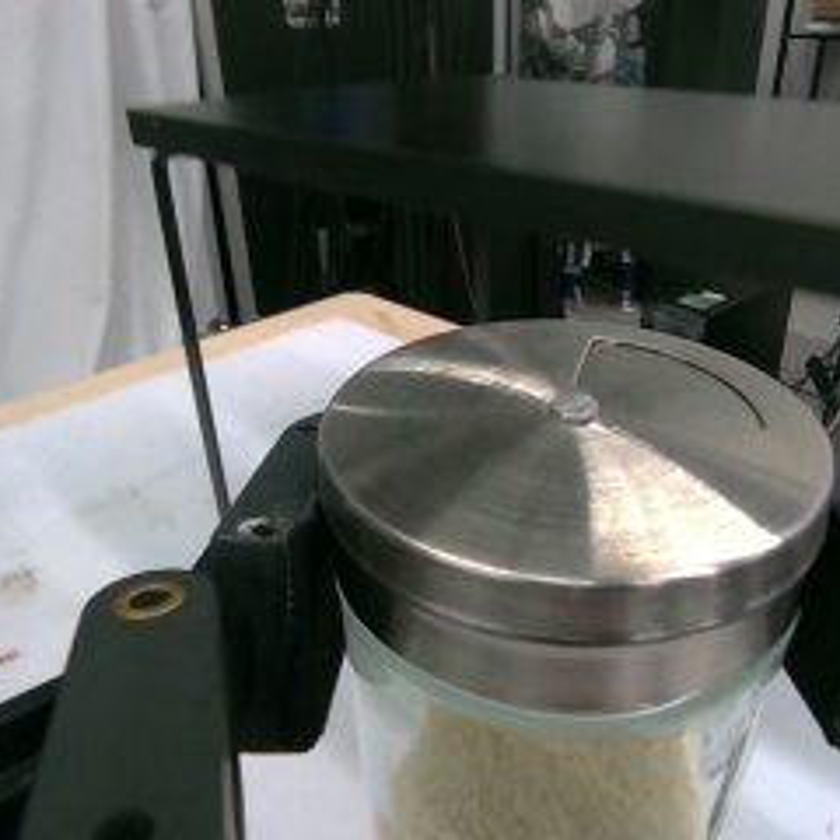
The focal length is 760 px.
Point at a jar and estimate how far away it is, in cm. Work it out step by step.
Location: (575, 470)
Endpoints: (341, 581), (799, 581)
Apparent size = 799 - 341 = 458 px
Actual size ≈ 4.4 cm
Distance = focal length · actual size / apparent size = 760 · 4.4 / 458 = 7.3 cm
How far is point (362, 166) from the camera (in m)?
0.230
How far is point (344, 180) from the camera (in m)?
0.238
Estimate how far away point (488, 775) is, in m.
0.074
